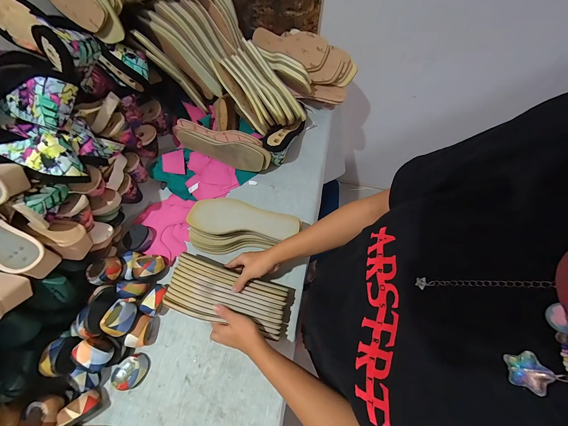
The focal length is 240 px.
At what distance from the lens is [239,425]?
0.459 meters

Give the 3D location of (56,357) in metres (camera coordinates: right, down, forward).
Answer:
(-0.407, 0.259, 0.434)

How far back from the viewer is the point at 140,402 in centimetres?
47.9

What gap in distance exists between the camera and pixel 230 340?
44.4cm

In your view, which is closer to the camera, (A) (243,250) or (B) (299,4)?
(A) (243,250)

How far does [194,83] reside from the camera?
2.232 feet

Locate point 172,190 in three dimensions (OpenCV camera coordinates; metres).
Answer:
(-0.291, -0.059, 0.636)

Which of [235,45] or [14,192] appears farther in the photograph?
[235,45]

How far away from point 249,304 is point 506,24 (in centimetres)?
82.8

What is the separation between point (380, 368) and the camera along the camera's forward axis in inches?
7.53

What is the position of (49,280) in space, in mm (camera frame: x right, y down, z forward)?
(-418, 120, 433)

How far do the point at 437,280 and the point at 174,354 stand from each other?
1.760 ft

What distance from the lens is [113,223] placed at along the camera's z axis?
57.3 cm

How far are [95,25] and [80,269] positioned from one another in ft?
1.609

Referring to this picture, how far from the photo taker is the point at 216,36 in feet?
2.075

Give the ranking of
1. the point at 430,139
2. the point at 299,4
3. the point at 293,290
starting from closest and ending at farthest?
1. the point at 293,290
2. the point at 299,4
3. the point at 430,139

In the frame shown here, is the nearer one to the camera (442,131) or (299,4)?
(299,4)

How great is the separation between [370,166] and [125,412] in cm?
129.1

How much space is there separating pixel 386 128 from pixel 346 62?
48.6cm

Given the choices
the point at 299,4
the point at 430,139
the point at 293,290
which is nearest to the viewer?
the point at 293,290

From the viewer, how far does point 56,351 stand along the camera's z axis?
0.438 m

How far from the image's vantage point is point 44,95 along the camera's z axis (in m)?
0.391

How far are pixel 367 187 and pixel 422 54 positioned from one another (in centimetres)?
86.1
